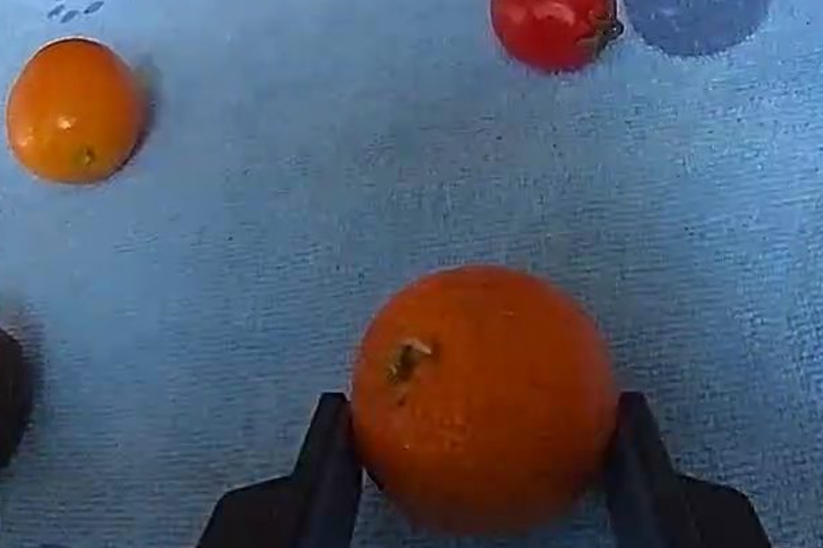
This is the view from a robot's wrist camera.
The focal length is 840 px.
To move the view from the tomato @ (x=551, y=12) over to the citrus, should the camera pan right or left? Left.
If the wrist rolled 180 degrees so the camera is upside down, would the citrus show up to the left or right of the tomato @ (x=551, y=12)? Right.
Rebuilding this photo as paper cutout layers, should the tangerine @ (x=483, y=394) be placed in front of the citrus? Yes.
